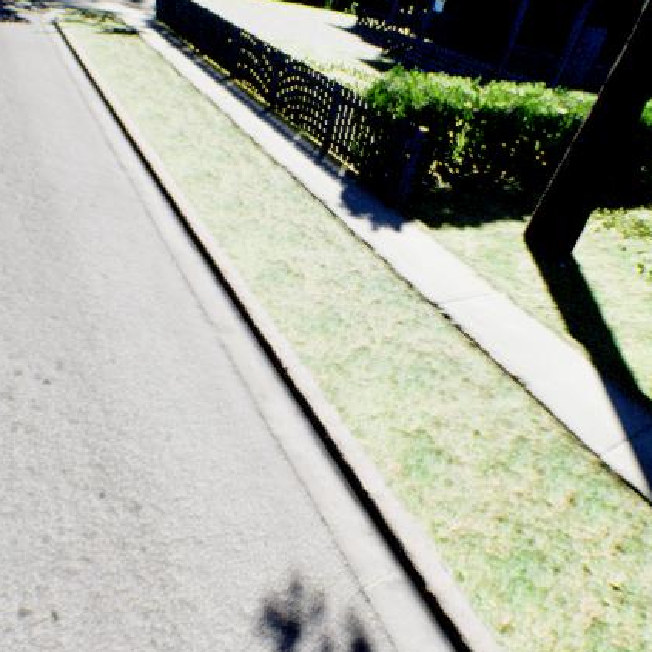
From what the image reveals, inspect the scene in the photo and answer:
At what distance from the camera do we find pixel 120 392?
397 centimetres

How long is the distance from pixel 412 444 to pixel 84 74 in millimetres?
10856

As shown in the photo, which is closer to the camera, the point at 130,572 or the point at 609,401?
the point at 130,572

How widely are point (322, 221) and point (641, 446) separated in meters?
4.54

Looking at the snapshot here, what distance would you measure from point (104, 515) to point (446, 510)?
2.27 meters

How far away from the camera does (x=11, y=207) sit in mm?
5731

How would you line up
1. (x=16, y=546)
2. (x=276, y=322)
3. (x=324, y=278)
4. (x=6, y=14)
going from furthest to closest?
1. (x=6, y=14)
2. (x=324, y=278)
3. (x=276, y=322)
4. (x=16, y=546)

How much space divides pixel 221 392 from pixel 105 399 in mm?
875

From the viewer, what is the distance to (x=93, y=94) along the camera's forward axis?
9.52m

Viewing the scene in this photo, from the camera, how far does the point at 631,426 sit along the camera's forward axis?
15.5 ft

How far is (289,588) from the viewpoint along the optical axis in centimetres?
309

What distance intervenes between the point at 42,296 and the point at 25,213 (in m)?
1.68

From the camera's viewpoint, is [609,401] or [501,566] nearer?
[501,566]

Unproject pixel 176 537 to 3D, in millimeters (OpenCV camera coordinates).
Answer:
(-924, 1298, 3186)

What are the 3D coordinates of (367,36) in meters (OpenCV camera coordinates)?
(2.46, -17.05, 27.75)

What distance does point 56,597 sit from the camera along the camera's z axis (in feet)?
9.22

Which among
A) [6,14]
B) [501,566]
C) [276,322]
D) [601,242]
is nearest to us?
[501,566]

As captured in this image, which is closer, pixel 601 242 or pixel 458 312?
pixel 458 312

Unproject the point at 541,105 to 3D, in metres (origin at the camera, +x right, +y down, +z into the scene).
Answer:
(4.26, -4.36, 9.34)

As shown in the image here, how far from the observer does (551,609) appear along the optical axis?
3180 mm

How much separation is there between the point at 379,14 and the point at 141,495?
1351 inches

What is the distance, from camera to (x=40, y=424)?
3.60 m

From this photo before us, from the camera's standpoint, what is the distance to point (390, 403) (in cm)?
431
